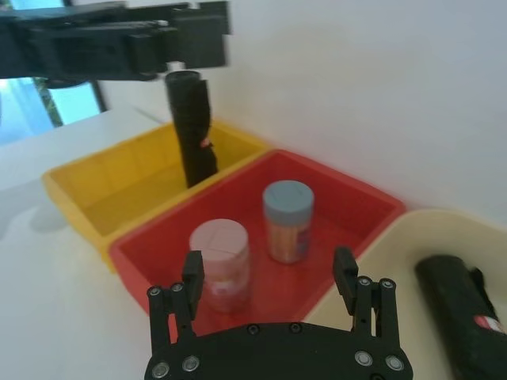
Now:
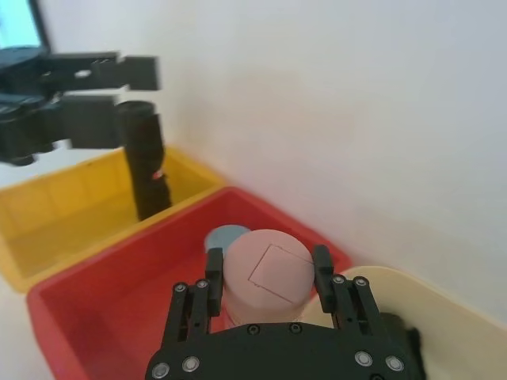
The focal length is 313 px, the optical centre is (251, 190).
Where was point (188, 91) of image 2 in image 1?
hidden
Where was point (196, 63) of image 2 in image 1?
hidden
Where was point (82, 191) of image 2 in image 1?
[134, 166]
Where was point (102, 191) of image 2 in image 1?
[151, 165]
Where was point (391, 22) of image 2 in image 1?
out of view
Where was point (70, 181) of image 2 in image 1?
[122, 157]
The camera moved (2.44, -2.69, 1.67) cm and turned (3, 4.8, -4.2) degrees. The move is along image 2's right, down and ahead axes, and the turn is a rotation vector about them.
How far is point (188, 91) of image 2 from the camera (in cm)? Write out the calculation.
Same point in image 1: hidden, so can't triangulate
Depth: about 41.1 cm
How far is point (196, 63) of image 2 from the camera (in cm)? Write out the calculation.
Same point in image 1: hidden, so can't triangulate
Depth: about 37.4 cm
